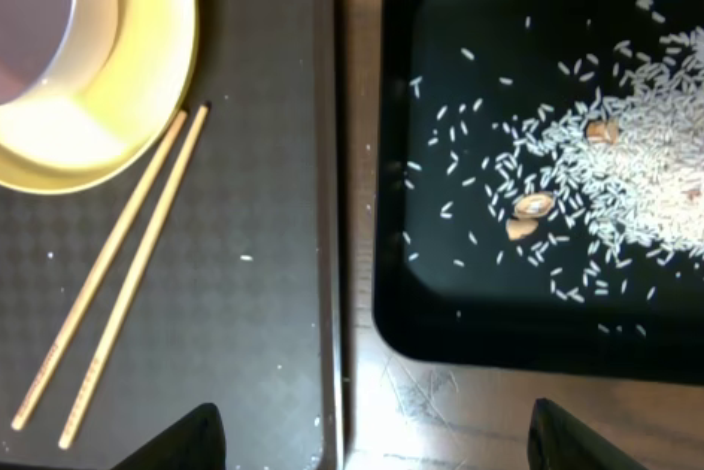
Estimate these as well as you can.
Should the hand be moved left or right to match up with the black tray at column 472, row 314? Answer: right
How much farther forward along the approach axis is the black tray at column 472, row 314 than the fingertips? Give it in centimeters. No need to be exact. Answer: 16
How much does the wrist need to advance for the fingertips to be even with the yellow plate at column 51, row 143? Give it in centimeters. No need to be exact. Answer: 21
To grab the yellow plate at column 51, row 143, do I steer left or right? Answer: left
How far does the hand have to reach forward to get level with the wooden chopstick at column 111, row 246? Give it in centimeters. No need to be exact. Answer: 19
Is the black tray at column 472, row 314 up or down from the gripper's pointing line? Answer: down
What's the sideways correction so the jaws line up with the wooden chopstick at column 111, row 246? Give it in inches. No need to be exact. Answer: 6 left
